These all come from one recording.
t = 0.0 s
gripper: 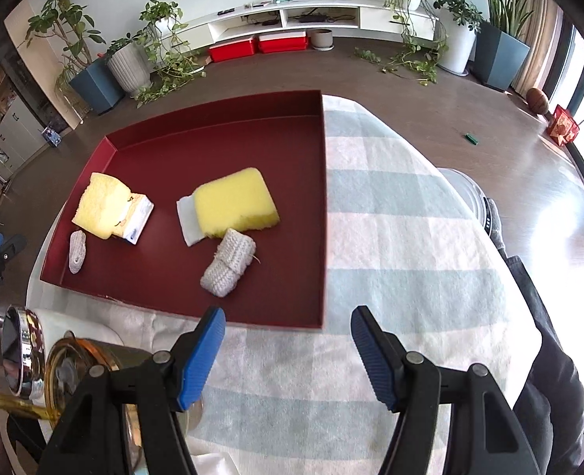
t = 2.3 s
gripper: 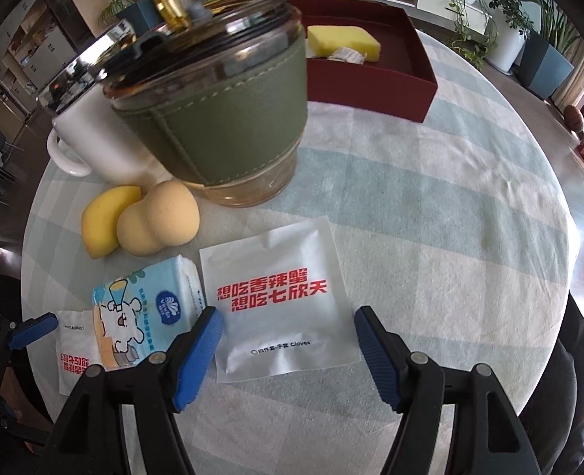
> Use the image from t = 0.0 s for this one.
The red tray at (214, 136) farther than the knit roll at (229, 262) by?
10.3 cm.
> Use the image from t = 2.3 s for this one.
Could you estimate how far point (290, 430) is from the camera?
10.0 cm.
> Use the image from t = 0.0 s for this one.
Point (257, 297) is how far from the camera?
18.7 cm.
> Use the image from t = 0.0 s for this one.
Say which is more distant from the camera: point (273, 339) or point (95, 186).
Point (95, 186).
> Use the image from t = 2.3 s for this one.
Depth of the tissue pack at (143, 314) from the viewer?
10.3 cm.
